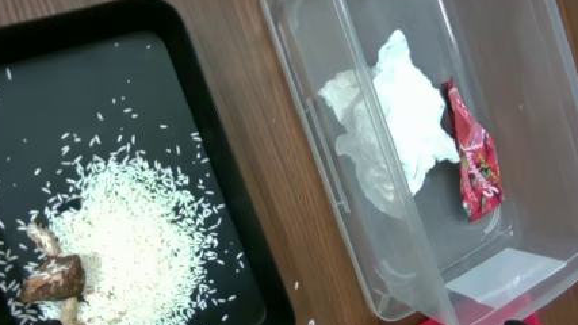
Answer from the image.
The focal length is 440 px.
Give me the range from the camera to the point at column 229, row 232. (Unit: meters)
0.348 m
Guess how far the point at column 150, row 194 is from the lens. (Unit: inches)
12.9 in
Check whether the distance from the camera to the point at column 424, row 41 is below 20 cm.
nope
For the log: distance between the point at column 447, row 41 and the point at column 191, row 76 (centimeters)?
25.8 cm
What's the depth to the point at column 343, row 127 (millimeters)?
374 mm
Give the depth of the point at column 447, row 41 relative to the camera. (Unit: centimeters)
44.0 cm
